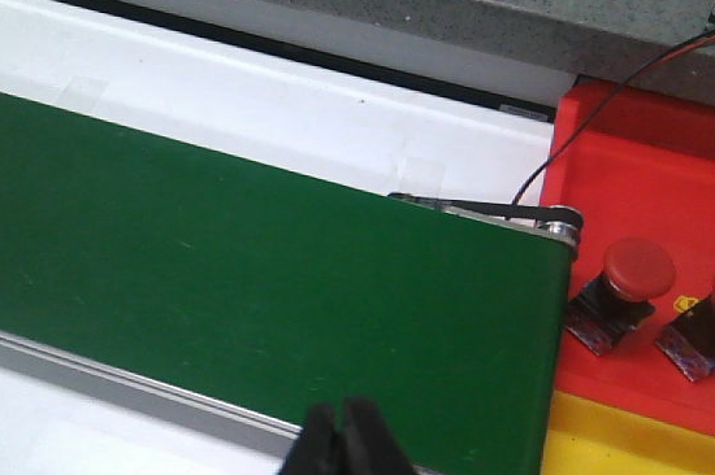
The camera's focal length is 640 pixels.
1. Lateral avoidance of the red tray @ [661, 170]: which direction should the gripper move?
left
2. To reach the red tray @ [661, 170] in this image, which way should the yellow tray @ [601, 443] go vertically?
up
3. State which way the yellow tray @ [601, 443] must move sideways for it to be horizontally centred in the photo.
left
